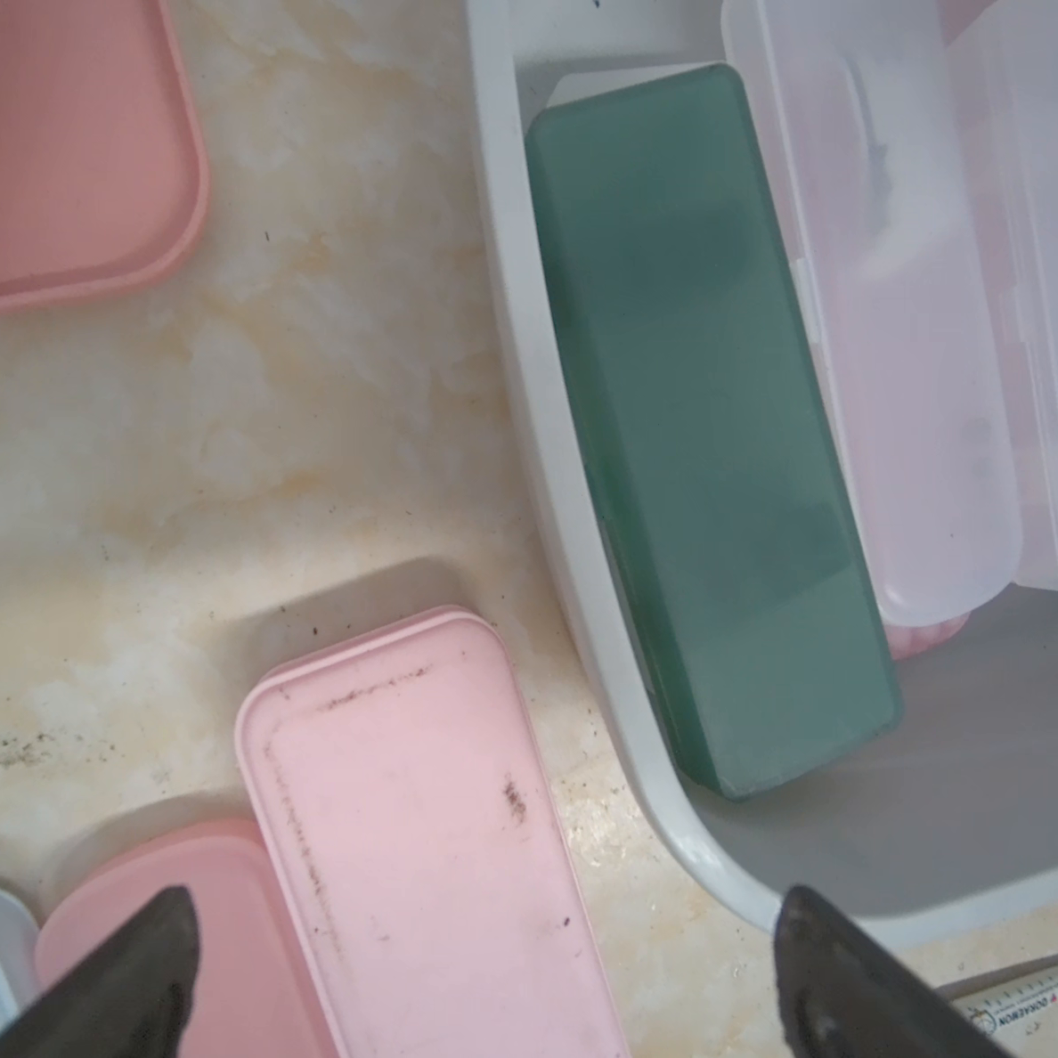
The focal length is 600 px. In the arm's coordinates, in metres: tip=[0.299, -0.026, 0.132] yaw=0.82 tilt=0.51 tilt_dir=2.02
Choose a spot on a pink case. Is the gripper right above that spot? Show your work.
Pink case: pixel (386, 747)
Going straight down, the gripper lands at: (407, 734)
Gap right in the image ≈ -0.007 m
Gap up in the image ≈ -0.004 m
Image right, in the arm's axes = (cos(yaw), sin(yaw)) = (cos(0.82), sin(0.82)) = (0.682, 0.731)
Image up, in the arm's axes = (-sin(yaw), cos(yaw)) = (-0.731, 0.682)
Move = gap right × image right + gap up × image up = -0.007 × (0.682, 0.731) + (-0.004) × (-0.731, 0.682) = (-0.002, -0.008) m
Goal = tip + move = (0.299, -0.026) + (-0.002, -0.008) = (0.297, -0.034) m
Length of the move = √((-0.002)² + (-0.008)²) = 0.008 m
Lined up (within 0.02 m)? 0.008 < 0.02, so yes
